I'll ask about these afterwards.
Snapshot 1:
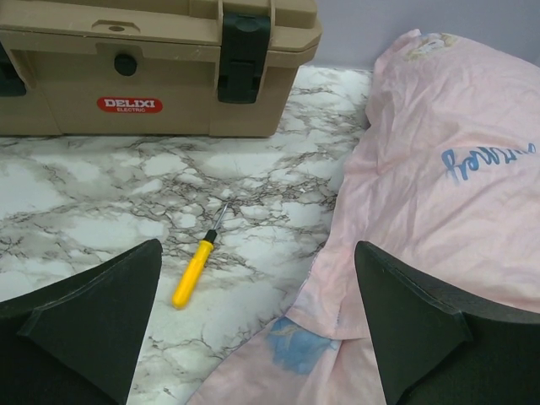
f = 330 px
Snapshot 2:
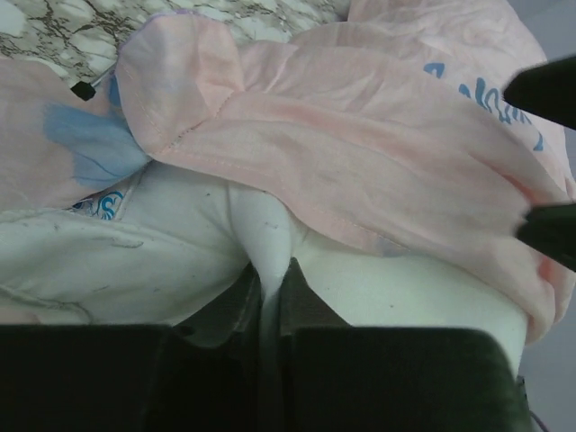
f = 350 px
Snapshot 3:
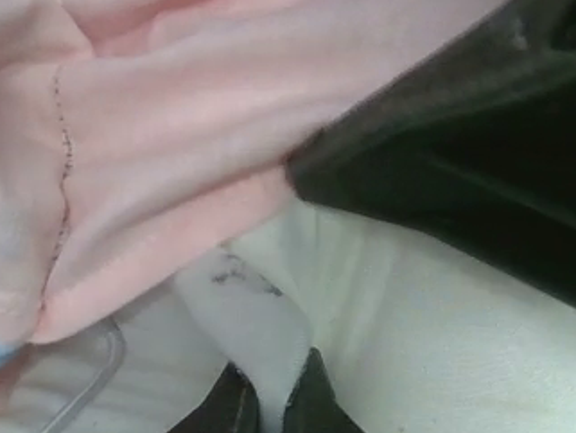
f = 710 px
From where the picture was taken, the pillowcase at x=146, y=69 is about 0.148 metres away.
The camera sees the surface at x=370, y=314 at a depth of 0.142 metres.
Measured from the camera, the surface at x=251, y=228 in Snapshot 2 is 0.124 metres away.
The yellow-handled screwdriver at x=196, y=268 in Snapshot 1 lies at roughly 0.376 metres from the camera.
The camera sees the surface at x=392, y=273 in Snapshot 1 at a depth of 0.103 metres.
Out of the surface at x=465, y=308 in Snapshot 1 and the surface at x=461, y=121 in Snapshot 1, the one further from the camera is the surface at x=461, y=121 in Snapshot 1.
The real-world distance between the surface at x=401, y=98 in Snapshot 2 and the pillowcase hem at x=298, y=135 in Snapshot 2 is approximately 0.074 metres.
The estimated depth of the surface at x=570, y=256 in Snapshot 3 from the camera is 0.119 metres.
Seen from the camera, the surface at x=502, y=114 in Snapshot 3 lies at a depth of 0.101 metres.
